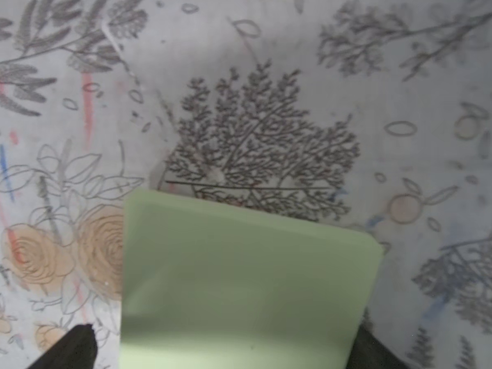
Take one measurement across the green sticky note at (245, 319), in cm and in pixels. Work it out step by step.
True size ≈ 7.5 cm
Edges: (123, 294), (352, 341)
Size in the image = √((352 − 123)² + (341 − 294)²) = 234 px
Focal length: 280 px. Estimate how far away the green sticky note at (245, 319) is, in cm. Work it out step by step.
Distance = focal length × true size / size in the image = 280 × 7.5 / 234 = 9.0 cm
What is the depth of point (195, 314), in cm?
9.0
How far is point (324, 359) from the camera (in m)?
0.087
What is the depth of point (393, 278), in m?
0.089
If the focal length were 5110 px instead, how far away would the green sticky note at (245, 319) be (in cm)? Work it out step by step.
Distance = focal length × true size / size in the image = 5110 × 7.5 / 234 = 163.8 cm
